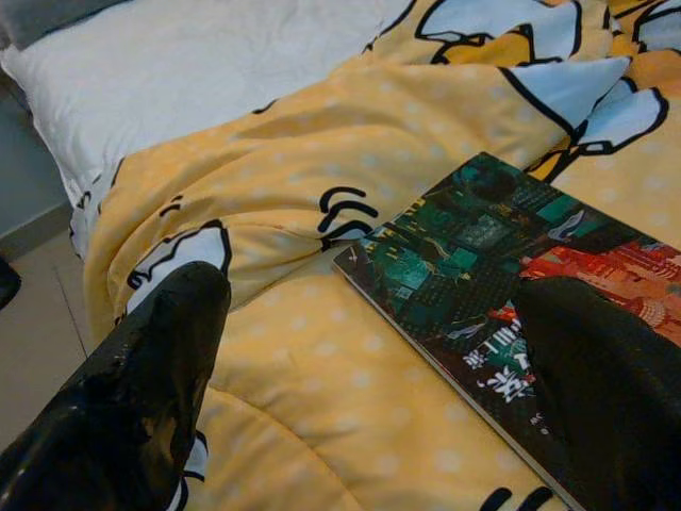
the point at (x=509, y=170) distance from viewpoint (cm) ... 30.4
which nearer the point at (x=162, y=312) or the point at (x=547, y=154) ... point at (x=162, y=312)
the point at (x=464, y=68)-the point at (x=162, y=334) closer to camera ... point at (x=162, y=334)
